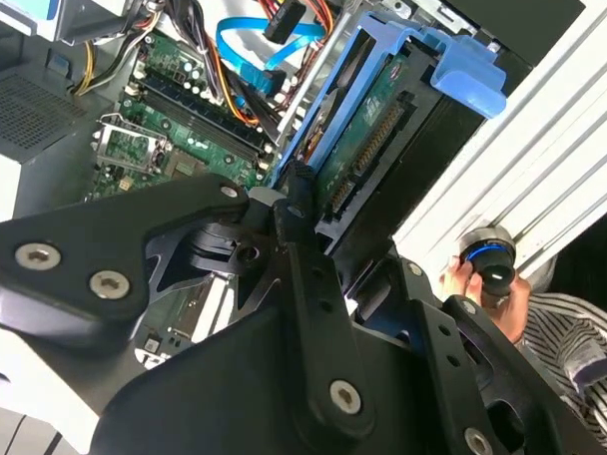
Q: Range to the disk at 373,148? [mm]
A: The camera is 117 mm from the disk at 373,148.
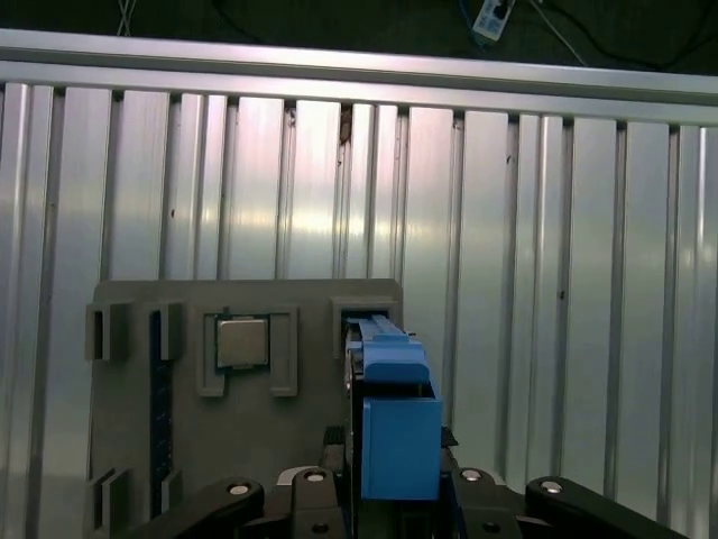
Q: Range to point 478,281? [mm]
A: The camera is 315 mm from point 478,281.
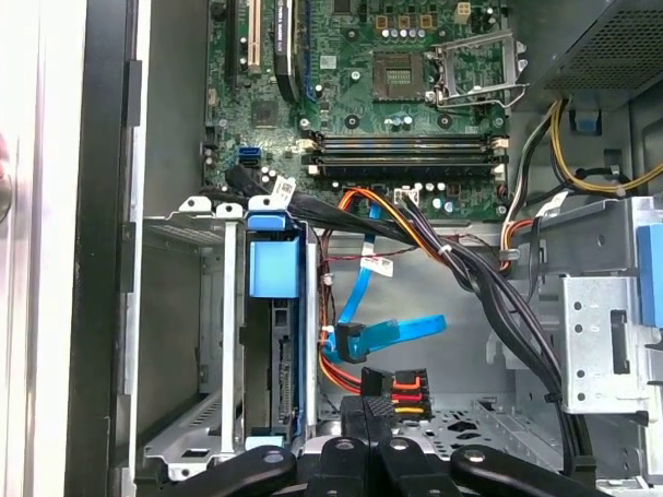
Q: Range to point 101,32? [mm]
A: The camera is 196 mm from point 101,32.
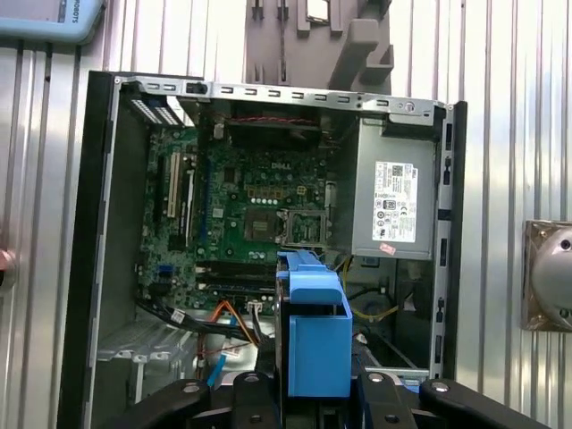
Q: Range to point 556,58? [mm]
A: The camera is 530 mm from point 556,58.
